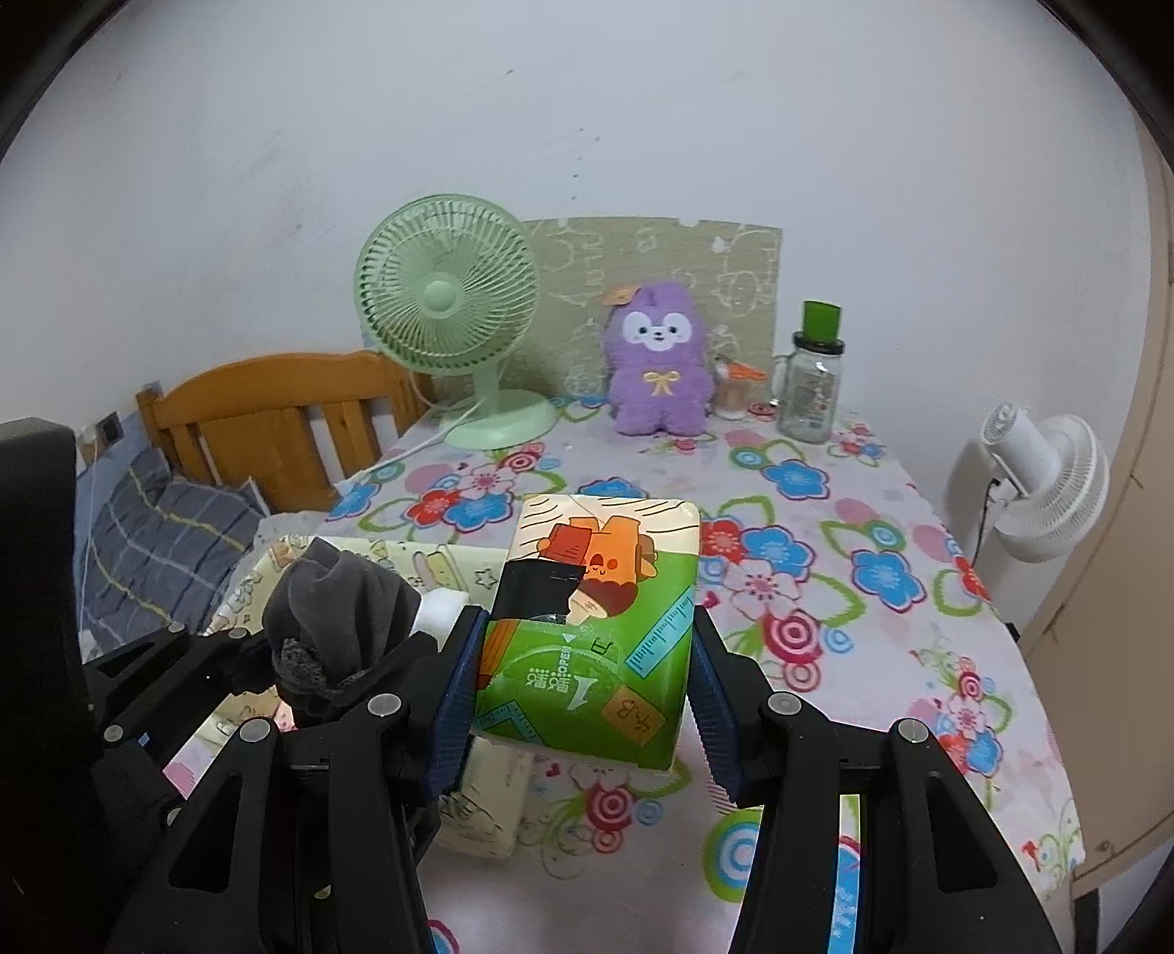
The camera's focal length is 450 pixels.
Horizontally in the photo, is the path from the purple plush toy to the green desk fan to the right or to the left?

left

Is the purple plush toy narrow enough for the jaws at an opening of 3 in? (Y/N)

N

